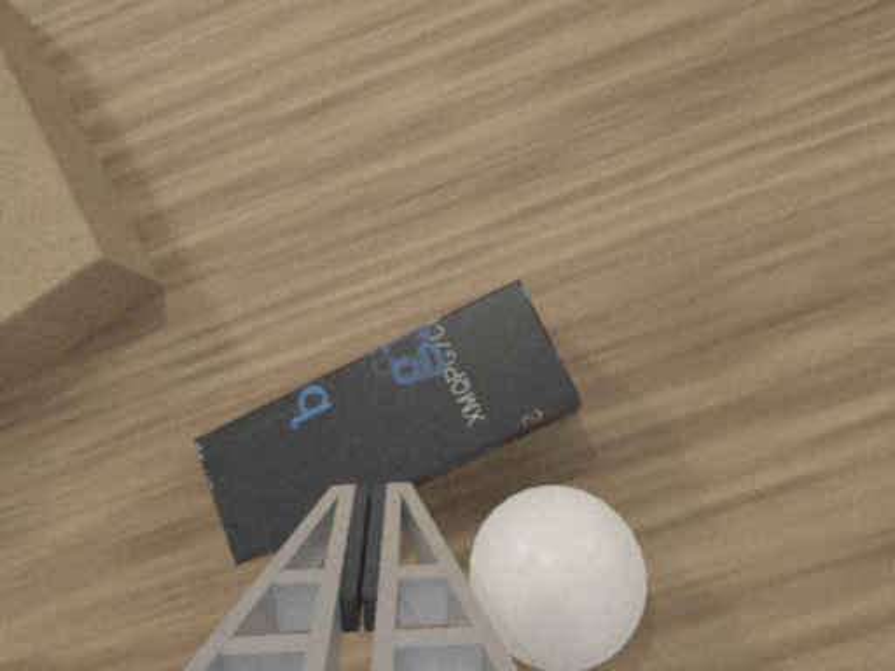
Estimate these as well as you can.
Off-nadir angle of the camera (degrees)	15°
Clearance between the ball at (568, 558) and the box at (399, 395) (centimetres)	1.3 centimetres
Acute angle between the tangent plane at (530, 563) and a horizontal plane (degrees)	22°
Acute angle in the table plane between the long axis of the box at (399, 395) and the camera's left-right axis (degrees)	25°
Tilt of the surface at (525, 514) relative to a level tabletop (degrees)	53°
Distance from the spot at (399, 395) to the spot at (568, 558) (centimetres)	5.2 centimetres
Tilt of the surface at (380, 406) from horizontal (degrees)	0°
